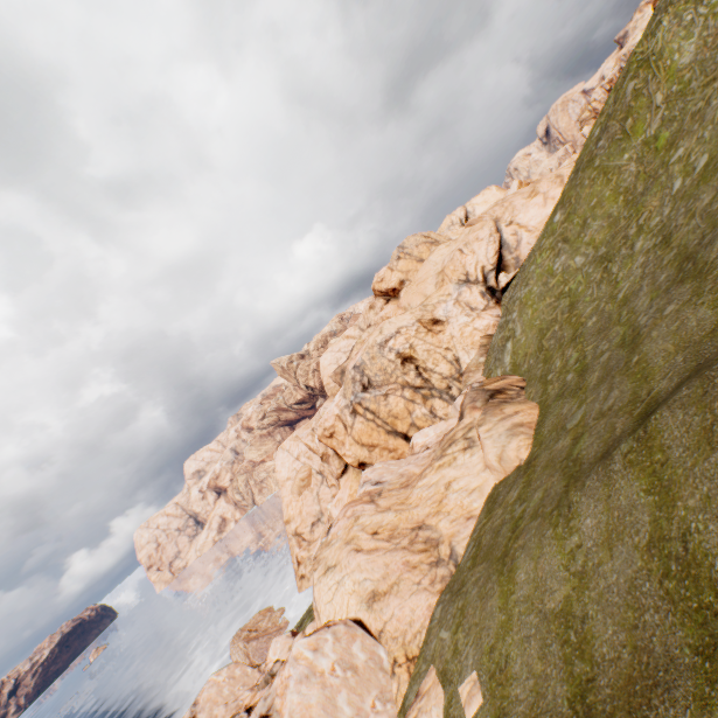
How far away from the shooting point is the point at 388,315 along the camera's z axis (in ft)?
201

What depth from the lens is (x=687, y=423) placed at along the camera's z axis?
7.81 meters

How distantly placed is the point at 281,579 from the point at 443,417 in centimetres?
5166

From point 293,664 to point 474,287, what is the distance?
40804mm

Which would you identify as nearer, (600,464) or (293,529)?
(600,464)

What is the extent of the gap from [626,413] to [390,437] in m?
34.5

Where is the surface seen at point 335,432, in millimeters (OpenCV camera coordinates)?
(-3025, 9856, 50478)

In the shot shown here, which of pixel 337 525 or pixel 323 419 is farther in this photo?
pixel 323 419

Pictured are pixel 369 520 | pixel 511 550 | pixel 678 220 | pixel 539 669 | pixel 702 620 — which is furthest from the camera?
pixel 369 520

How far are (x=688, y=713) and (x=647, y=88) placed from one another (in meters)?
34.9

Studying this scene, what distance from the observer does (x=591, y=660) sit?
25.8 ft

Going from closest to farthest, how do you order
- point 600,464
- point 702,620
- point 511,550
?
point 702,620 → point 600,464 → point 511,550

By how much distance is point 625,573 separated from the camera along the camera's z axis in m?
7.92

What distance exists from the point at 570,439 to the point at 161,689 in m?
88.4

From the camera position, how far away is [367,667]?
16.2 m

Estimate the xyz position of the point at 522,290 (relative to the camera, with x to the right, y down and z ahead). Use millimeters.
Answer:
(14692, -6190, 33143)

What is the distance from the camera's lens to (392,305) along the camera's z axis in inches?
2465

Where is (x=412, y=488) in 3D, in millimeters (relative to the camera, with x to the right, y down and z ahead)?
(3731, 8831, 25591)

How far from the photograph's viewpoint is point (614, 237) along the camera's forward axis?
2440cm

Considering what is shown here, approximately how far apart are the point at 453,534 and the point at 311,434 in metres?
49.2

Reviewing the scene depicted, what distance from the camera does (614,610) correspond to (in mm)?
7797

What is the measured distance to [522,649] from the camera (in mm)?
10145

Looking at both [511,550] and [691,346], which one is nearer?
[691,346]
